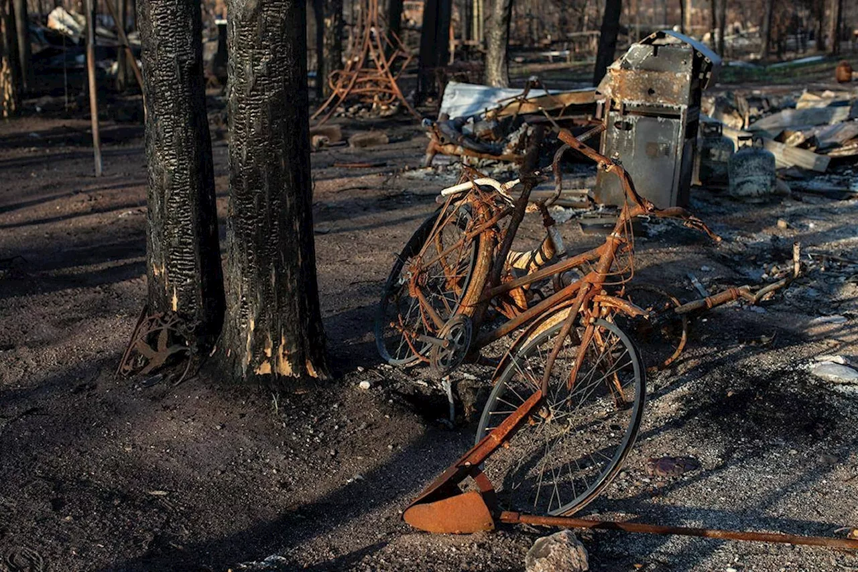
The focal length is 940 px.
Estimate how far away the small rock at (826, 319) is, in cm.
683.6
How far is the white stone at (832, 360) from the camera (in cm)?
605.9
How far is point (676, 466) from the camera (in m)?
4.758
